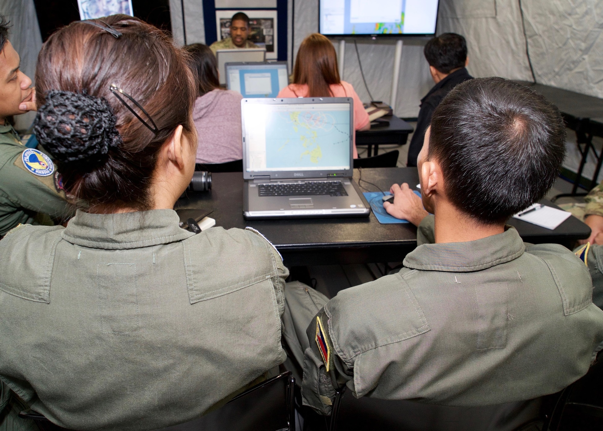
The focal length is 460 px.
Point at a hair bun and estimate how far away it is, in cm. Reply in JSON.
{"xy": [76, 126], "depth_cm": 57.3}
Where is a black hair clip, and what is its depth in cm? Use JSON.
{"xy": [132, 110], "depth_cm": 62.3}
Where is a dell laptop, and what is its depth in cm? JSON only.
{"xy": [299, 159], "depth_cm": 125.4}
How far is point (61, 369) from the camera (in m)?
0.63
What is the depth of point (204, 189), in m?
1.24
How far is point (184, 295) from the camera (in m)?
0.64
